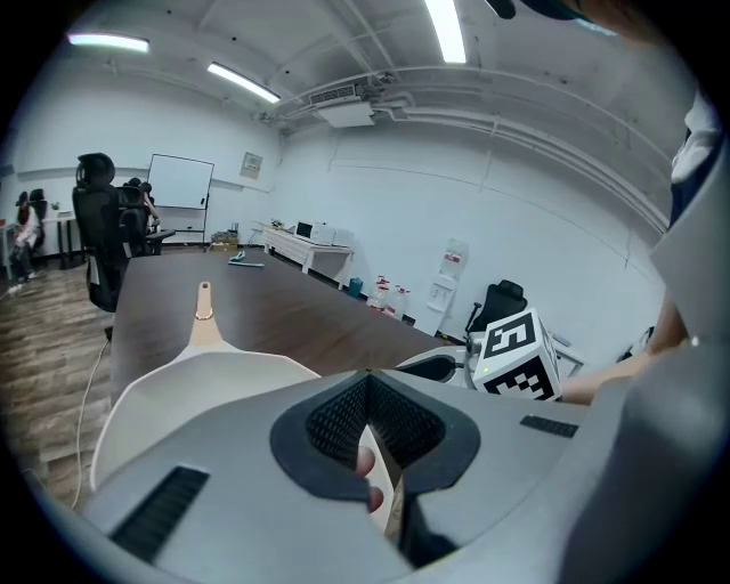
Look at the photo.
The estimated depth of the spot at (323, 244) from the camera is 2.26 m.
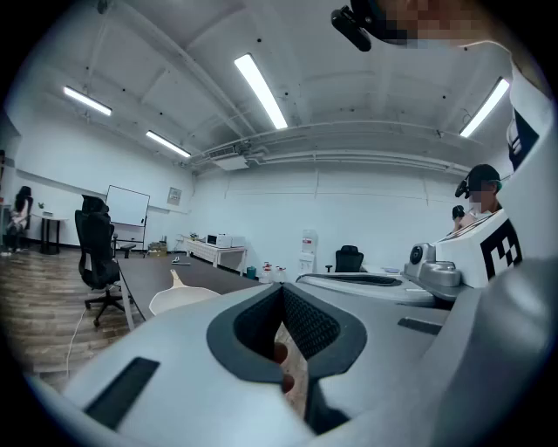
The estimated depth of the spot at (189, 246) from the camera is 2.70 m.
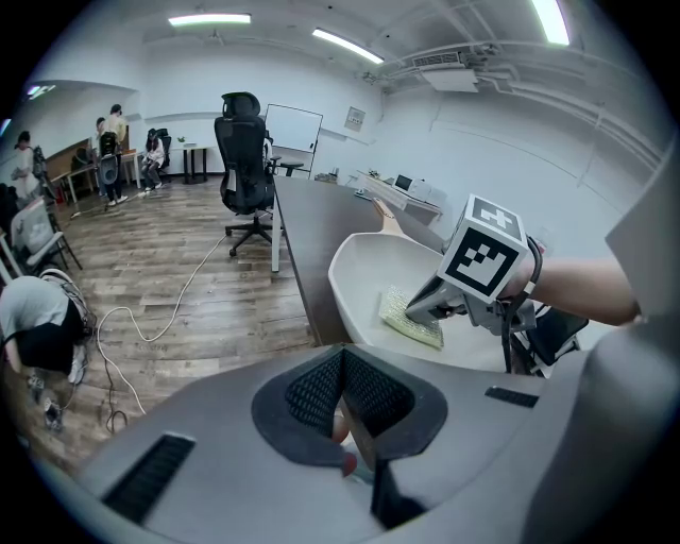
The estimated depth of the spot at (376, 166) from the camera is 3.85 m.
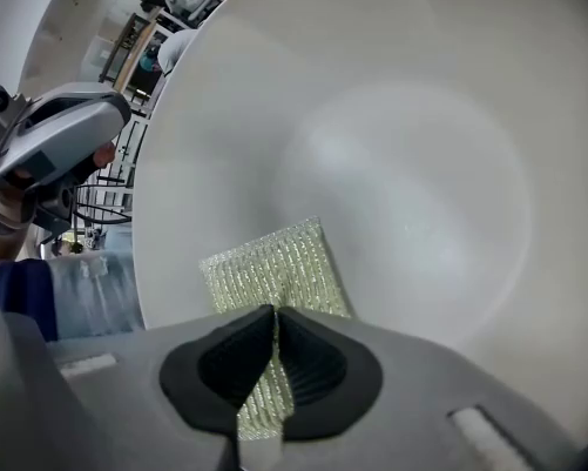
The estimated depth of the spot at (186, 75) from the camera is 0.08 m.
